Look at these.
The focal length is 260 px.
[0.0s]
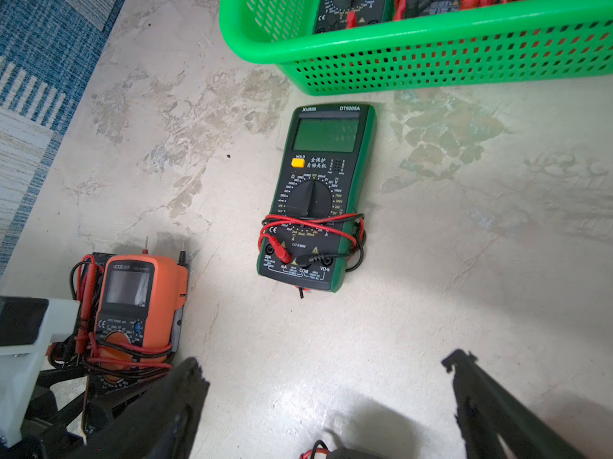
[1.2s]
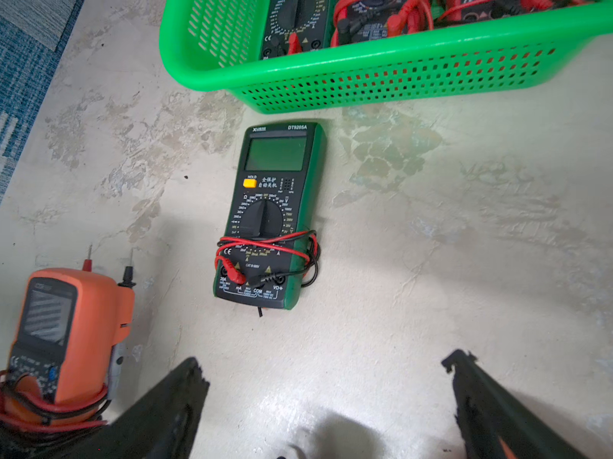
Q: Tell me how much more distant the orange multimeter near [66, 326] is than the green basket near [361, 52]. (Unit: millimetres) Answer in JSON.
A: {"value_mm": 43}
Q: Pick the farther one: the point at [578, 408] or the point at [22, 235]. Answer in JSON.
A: {"value": "point at [22, 235]"}
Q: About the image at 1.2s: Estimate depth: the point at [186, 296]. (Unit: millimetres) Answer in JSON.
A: {"value_mm": 298}
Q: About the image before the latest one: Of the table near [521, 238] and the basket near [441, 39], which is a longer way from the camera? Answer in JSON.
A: {"value": "table"}
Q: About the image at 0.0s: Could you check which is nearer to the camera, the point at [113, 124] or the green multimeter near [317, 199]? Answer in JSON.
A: {"value": "green multimeter near [317, 199]"}
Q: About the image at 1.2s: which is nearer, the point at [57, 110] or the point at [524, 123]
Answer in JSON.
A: {"value": "point at [524, 123]"}
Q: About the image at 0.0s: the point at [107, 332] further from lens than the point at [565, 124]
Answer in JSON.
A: {"value": true}
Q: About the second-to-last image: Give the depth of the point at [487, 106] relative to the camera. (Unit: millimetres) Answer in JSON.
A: {"value_mm": 224}
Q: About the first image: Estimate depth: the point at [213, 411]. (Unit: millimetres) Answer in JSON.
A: {"value_mm": 265}
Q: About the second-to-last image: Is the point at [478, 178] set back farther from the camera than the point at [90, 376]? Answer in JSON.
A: {"value": false}
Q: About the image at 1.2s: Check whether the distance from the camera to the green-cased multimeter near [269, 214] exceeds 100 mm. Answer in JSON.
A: {"value": true}
